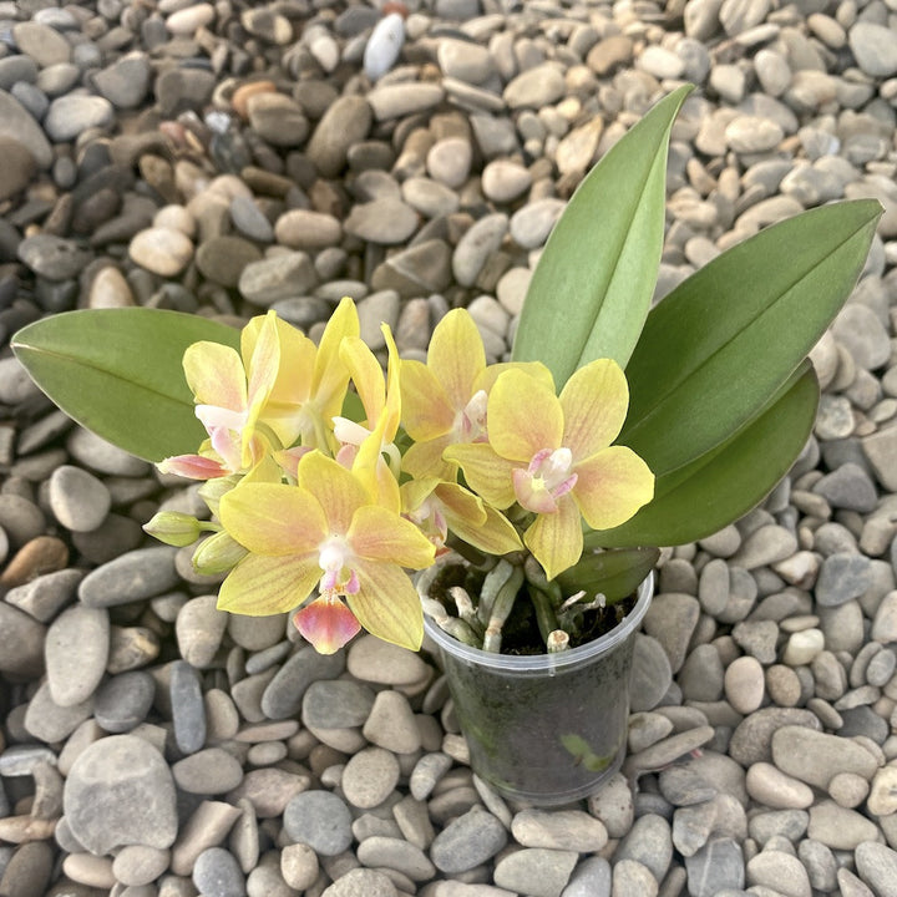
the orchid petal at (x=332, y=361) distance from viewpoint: 46 centimetres
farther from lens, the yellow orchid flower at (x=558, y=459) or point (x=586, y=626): point (x=586, y=626)
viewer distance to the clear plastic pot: 58 centimetres
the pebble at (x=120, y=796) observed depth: 63 centimetres
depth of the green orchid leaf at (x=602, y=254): 56 centimetres
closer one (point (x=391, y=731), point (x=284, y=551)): point (x=284, y=551)
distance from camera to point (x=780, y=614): 70 centimetres
